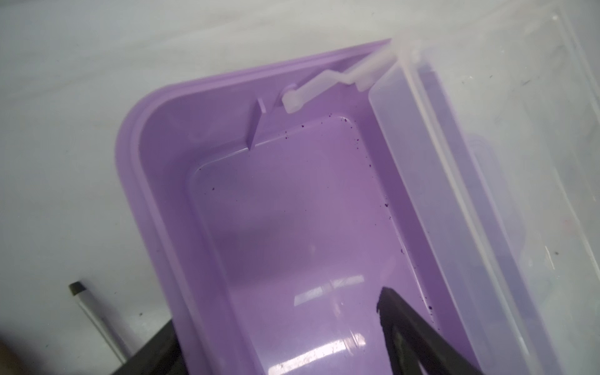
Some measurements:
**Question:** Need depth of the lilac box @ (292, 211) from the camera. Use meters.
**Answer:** 0.15 m.

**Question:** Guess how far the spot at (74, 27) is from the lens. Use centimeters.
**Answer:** 13 cm from the camera.

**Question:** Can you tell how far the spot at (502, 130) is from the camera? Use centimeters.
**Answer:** It's about 24 cm away.

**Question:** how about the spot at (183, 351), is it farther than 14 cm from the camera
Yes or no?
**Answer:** No

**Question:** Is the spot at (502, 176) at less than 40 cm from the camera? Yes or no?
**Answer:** Yes

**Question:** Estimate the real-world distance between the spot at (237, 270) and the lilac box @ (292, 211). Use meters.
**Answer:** It comes to 0.05 m.

